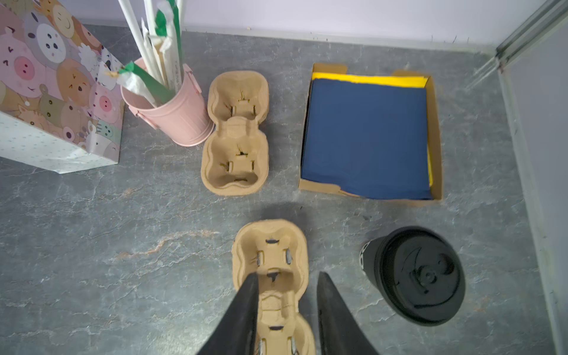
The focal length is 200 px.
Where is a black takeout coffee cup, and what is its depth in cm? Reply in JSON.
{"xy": [373, 261], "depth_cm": 23.4}
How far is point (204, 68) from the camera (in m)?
0.431
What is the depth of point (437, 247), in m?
0.205
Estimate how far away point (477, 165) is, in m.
0.353
